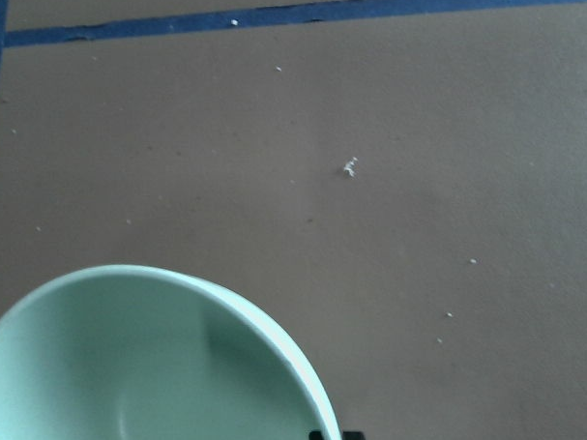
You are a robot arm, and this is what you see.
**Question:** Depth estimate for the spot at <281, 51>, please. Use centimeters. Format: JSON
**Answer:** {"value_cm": 22.0}

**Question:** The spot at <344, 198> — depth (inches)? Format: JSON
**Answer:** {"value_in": 8.1}

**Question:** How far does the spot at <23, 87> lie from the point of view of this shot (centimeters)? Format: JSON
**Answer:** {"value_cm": 25.3}

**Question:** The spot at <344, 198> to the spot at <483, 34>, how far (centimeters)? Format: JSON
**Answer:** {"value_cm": 9.6}

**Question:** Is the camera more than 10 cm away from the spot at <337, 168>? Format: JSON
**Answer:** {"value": true}

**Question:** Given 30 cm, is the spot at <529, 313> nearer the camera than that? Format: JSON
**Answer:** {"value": true}

